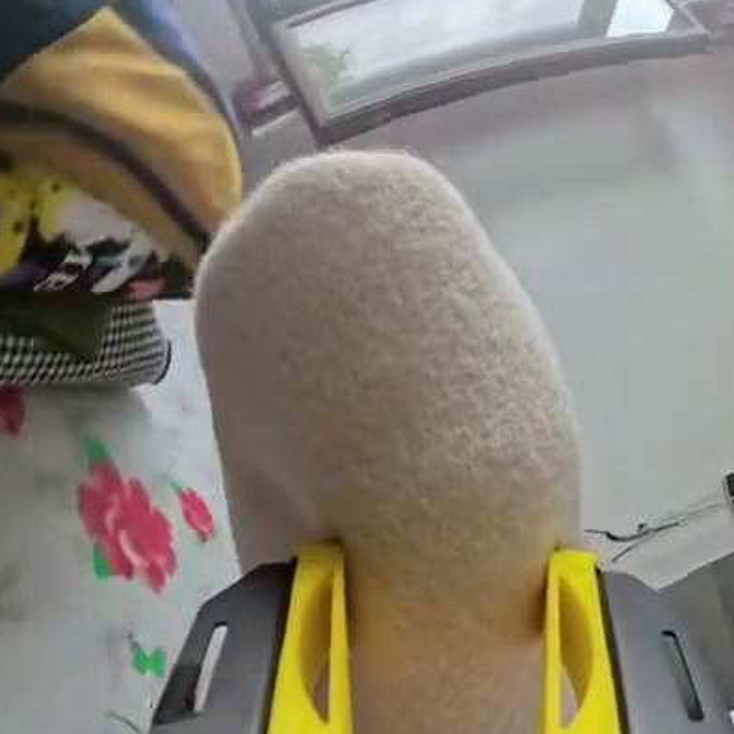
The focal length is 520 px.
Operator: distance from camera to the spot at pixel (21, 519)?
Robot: That's 43.5 centimeters.
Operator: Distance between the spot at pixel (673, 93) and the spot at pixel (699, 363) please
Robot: Around 139.3 centimeters.
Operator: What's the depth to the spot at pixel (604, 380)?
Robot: The depth is 204.7 centimeters.
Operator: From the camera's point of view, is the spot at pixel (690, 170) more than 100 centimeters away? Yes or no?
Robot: Yes
